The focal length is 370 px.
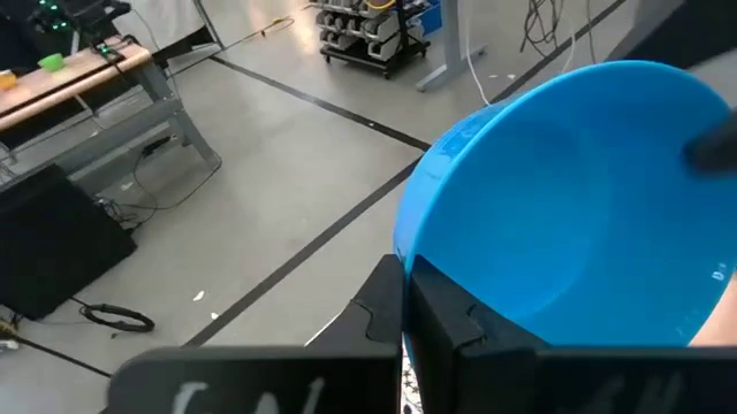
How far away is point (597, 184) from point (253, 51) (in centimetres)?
476.7

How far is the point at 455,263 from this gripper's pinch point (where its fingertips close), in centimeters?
4.2

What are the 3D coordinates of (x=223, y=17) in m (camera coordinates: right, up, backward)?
(-1.769, 2.316, -4.432)

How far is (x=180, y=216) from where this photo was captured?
242.2 centimetres

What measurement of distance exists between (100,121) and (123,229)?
75.8 centimetres

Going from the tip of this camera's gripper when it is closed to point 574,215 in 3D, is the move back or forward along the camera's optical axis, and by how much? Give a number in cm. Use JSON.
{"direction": "forward", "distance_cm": 3.9}

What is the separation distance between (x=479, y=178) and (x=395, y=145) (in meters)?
2.325

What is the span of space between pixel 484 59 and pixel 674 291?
124.57 inches

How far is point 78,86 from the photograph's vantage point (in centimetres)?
194.7

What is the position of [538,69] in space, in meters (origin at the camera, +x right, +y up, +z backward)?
(1.199, 1.015, -2.660)

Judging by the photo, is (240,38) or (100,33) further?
(240,38)

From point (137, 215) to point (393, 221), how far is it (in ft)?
5.966

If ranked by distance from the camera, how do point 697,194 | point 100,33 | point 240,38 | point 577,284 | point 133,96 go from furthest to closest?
point 240,38, point 133,96, point 100,33, point 577,284, point 697,194

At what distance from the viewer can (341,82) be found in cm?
323.0

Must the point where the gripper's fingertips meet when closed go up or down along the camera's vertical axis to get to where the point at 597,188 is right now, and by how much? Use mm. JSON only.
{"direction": "up", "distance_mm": 28}

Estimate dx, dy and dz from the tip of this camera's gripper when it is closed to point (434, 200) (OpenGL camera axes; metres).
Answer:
(0.006, 0.022, 0.015)

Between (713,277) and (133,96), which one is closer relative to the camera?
(713,277)

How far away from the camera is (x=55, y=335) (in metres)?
1.950

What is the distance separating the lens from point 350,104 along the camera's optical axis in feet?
9.585

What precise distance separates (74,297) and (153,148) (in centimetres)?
105.3

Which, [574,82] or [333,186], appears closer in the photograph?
[574,82]

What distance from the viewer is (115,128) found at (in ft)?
7.224

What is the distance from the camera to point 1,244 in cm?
179.7

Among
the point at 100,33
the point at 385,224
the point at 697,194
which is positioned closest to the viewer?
the point at 697,194

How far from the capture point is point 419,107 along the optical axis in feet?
8.767

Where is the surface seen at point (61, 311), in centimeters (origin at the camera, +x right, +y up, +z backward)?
(-173.8, -56.4, -206.7)

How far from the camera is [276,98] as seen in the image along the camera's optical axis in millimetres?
3300
